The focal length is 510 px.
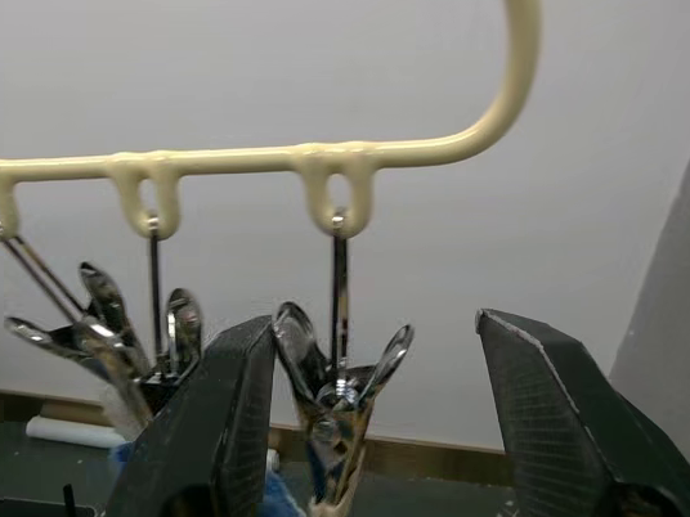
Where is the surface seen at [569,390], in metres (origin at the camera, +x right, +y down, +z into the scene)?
(0.032, 0.019, 0.071)

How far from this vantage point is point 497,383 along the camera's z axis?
99 millimetres

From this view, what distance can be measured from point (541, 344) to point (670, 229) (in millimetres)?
862

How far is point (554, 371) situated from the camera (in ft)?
0.24

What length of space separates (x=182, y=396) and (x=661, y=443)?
0.07m

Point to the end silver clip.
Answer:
(336,413)

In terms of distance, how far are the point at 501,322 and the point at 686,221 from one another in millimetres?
824

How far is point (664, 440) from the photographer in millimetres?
66

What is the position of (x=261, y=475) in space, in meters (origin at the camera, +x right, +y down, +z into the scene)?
(-0.015, 0.040, 0.090)

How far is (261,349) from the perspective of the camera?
9.0cm

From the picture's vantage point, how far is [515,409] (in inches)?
3.43

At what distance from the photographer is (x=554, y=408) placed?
2.85 inches

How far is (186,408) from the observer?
0.228 feet

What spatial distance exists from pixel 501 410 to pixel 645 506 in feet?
0.12

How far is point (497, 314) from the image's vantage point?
0.343 feet
